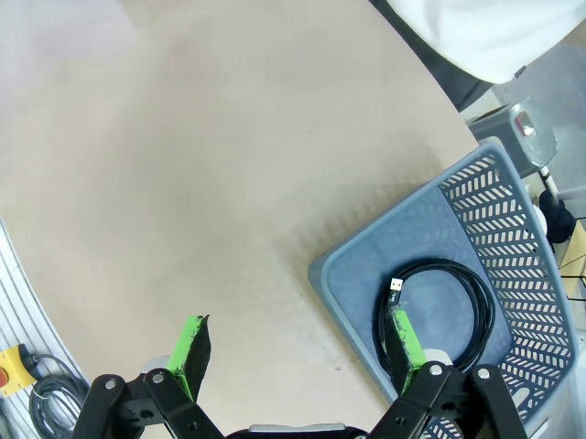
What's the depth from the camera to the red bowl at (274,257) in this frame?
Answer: not visible
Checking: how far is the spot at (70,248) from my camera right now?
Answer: approximately 0.327 metres
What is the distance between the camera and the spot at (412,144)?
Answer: approximately 0.395 metres
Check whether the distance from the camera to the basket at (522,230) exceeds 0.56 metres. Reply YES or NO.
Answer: NO
